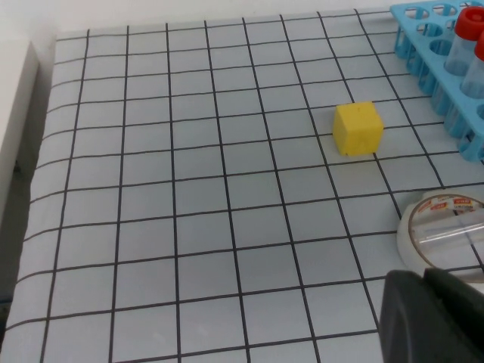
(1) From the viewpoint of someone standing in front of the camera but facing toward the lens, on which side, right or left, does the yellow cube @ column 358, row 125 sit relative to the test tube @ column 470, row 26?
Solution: Right
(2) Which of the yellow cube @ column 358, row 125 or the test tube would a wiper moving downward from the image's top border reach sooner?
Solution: The test tube
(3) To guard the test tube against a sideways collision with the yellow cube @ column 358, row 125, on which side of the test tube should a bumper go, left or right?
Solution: Left
